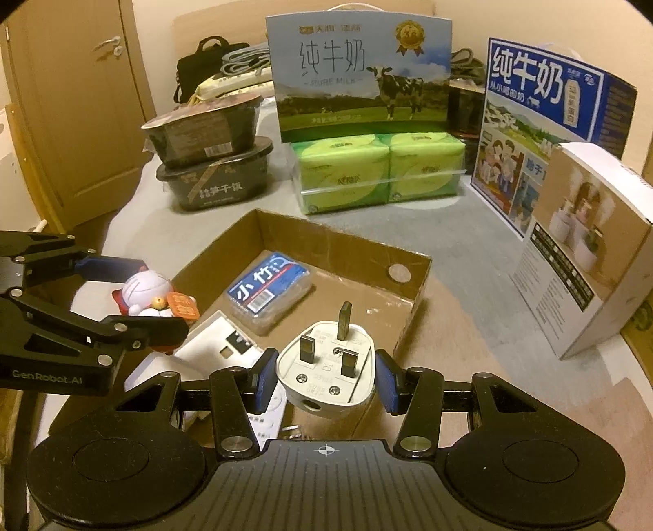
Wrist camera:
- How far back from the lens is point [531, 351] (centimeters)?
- 26.2 cm
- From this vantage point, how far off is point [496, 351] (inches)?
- 10.6 in
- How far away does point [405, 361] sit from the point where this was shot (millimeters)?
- 272 mm
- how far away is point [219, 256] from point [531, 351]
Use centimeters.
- 35.1 cm
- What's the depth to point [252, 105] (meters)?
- 0.402 m
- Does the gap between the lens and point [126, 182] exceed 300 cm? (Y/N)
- N
